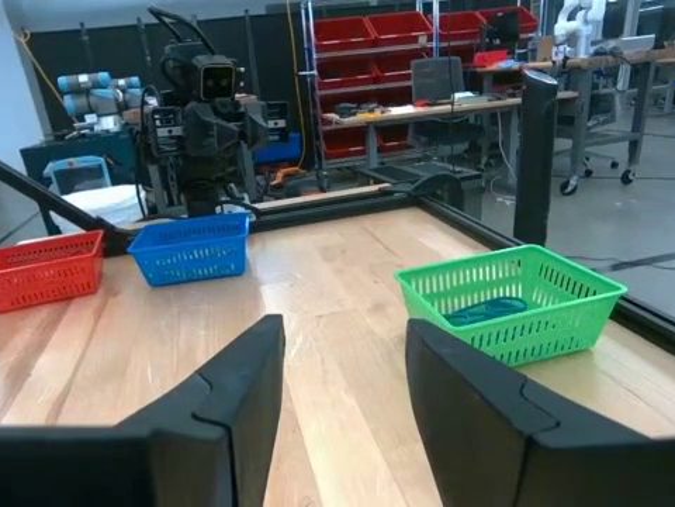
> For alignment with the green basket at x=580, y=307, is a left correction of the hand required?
No
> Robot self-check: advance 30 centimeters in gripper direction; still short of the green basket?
No
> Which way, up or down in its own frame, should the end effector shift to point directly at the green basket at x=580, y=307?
Down
